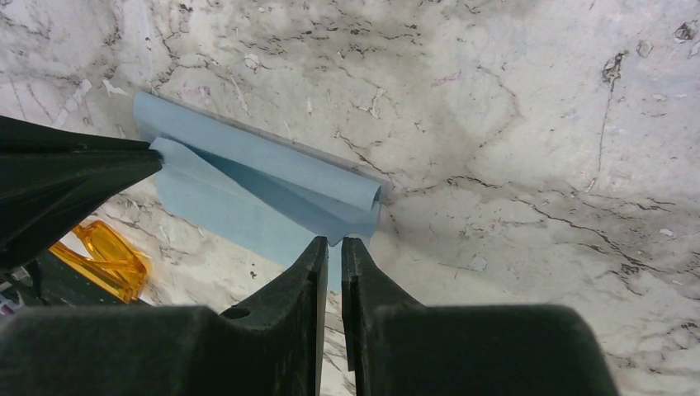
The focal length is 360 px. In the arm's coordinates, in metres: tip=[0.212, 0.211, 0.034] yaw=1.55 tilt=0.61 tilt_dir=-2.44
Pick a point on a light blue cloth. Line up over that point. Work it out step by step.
Light blue cloth: pixel (263, 194)
Spot straight below the gripper: (355, 222)
Offset right in the picture: about -0.049 m
Offset up in the picture: about 0.007 m
Picture right, in the arm's axes = (cos(yaw), sin(yaw)) = (cos(1.55), sin(1.55)) = (0.021, 1.000)
Picture up, in the arm's axes = (-sin(yaw), cos(yaw)) = (-1.000, 0.021)
Move = offset right * picture right + offset up * picture up = -0.049 * (0.021, 1.000) + 0.007 * (-1.000, 0.021) = (-0.008, -0.049) m
New position = tip + move = (0.212, 0.211) + (-0.008, -0.049) = (0.204, 0.162) m
Distance to move = sqrt((-0.008)^2 + (-0.049)^2) = 0.050 m
Lined up already (within 0.02 m)? 0.050 >= 0.02, so no
